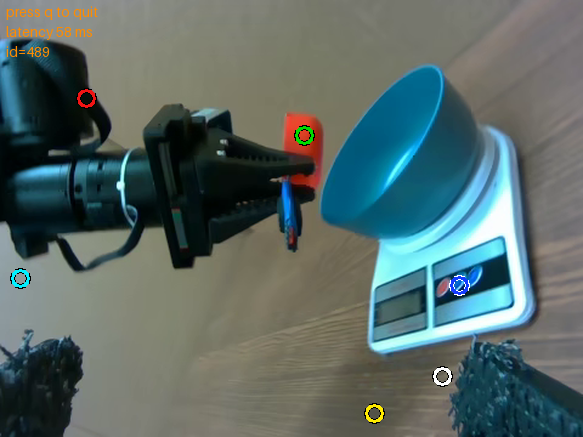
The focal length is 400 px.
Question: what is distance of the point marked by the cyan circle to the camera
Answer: About 83.9 centimeters

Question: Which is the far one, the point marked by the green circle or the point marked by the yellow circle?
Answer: The point marked by the yellow circle

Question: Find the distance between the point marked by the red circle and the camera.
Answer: About 25.9 centimeters

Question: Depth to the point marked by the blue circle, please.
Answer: About 30.4 centimeters

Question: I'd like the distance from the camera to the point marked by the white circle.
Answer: About 29.7 centimeters

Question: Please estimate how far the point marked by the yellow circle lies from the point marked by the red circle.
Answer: About 33.1 centimeters

